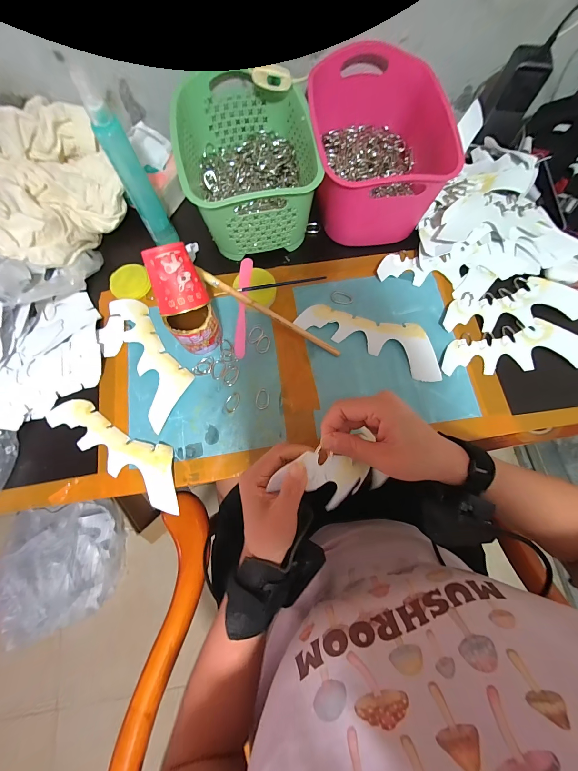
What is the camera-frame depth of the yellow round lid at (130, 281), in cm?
46.6
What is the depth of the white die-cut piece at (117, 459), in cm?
39.6
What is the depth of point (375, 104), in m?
0.40
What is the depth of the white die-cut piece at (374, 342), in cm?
43.8
